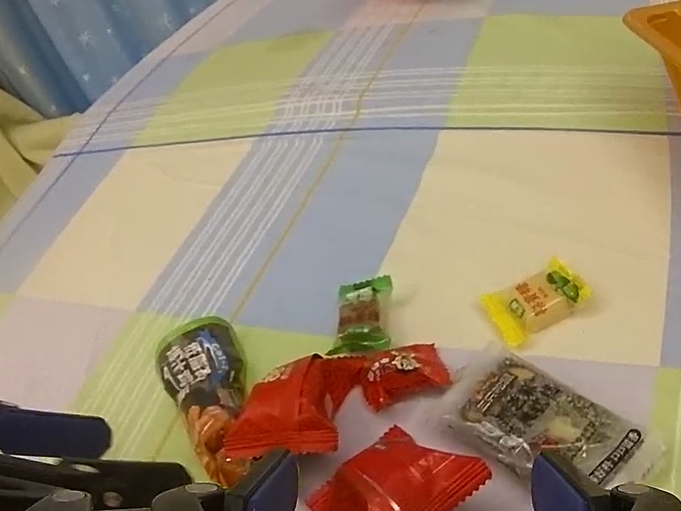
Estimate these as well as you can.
If someone meant to list the yellow candy at (536, 299) and the green candy at (362, 315) from left to right but mistakenly went right to left, which would they name first, the yellow candy at (536, 299) or the green candy at (362, 315)?
[A] the yellow candy
[B] the green candy
=> A
Turn the photo upside down with a half-turn. Is the green candy at (362, 315) then to the left or right of the yellow candy at (536, 299)?
[A] right
[B] left
=> A
